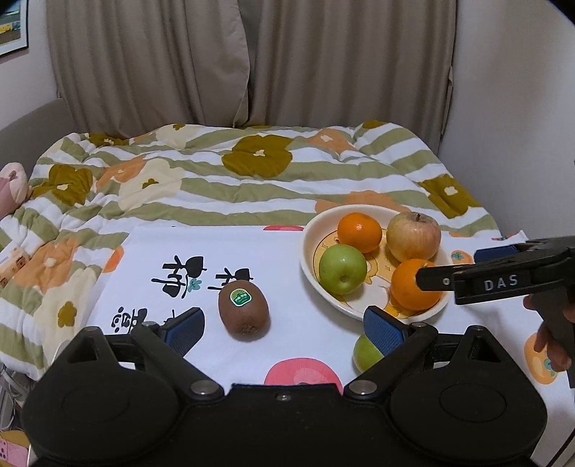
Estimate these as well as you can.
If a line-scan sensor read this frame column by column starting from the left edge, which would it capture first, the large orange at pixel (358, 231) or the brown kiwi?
The brown kiwi.
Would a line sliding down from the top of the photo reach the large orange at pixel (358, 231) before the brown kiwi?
Yes.
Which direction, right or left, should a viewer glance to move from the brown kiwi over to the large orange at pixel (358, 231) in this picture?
Right.
